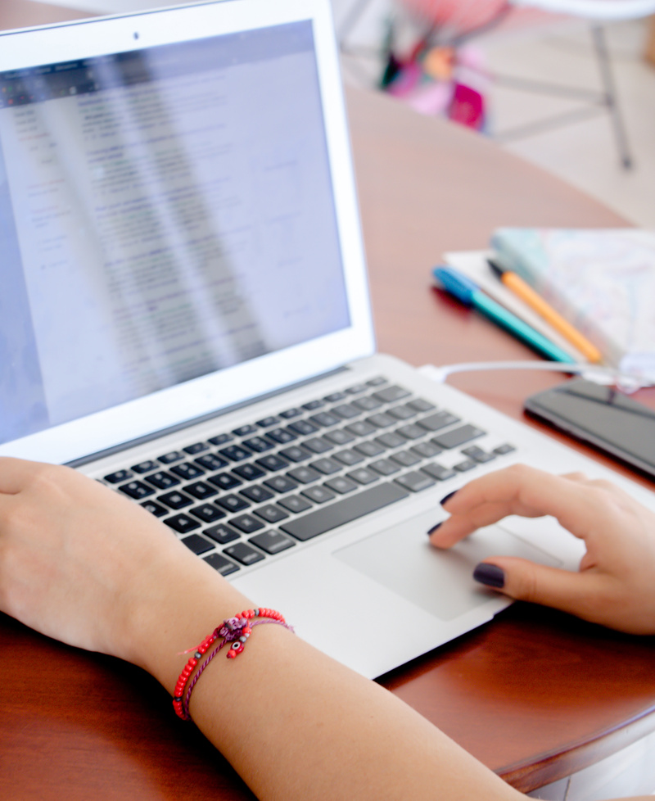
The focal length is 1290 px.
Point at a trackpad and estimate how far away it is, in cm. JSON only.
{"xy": [435, 565], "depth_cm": 71.8}
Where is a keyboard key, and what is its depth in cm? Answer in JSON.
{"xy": [344, 511], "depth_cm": 75.1}
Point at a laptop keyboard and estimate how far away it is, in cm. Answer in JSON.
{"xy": [300, 471], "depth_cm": 77.8}
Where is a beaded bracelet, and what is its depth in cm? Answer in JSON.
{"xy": [227, 636], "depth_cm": 62.1}
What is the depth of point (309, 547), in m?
0.722
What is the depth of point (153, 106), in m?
0.777
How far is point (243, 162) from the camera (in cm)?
82.2
